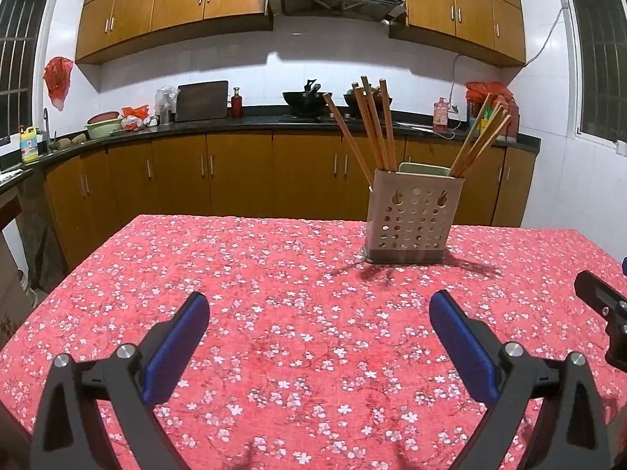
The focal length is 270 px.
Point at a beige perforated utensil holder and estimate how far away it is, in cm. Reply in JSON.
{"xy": [412, 208], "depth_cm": 37.1}
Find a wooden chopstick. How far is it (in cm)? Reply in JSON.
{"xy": [392, 153], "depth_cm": 32.6}
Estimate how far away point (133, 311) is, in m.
0.260
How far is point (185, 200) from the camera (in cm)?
150.9
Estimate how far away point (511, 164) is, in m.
1.559
